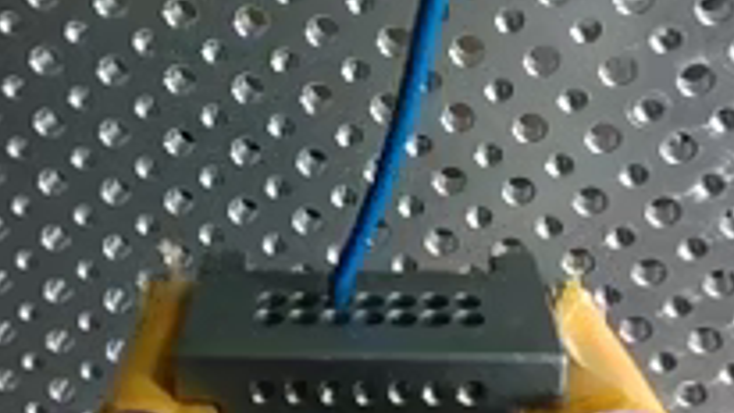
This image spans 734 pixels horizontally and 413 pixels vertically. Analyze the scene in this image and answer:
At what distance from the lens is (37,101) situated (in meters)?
0.315

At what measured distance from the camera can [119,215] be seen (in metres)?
0.329

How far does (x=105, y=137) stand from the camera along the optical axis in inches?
12.52

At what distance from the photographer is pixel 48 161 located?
324 mm

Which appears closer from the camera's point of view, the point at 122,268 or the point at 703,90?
the point at 703,90

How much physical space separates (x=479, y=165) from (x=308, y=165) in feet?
0.166

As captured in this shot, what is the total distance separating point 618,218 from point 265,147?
4.05 inches

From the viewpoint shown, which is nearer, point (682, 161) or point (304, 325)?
point (304, 325)

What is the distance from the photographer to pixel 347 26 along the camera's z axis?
289mm

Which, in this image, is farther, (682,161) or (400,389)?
(682,161)

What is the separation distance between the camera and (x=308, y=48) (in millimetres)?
294

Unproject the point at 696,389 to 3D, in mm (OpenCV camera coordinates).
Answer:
(100, 56, 330)

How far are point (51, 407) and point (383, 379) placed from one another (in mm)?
283

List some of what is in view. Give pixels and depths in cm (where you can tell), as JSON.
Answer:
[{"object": "dark connector", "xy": [372, 329], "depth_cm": 11.8}, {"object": "blue cable", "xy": [432, 16]}]

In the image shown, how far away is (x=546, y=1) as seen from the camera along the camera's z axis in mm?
278

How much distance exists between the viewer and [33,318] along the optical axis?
35.5 centimetres

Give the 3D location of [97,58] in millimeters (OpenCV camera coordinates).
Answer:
(-77, -42, 305)
